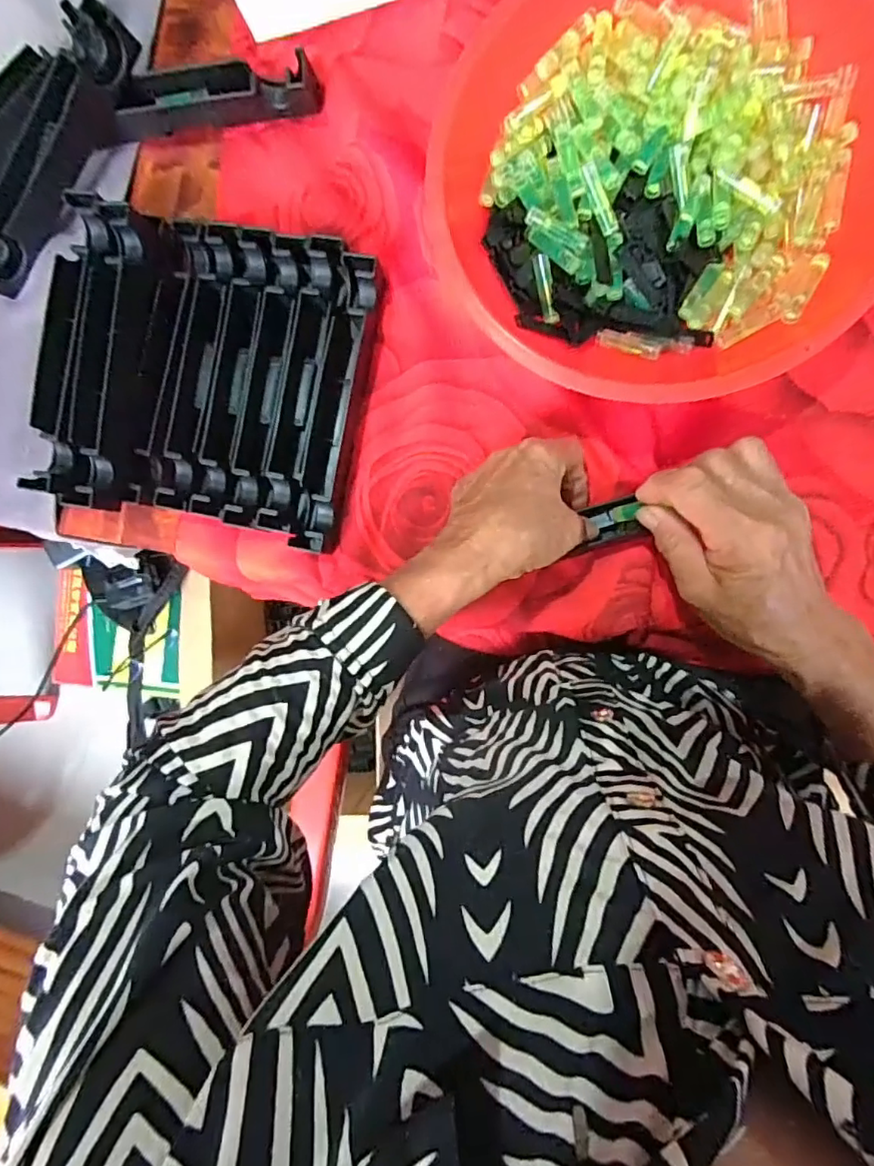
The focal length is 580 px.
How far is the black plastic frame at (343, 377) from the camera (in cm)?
38.9
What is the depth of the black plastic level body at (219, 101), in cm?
39.8
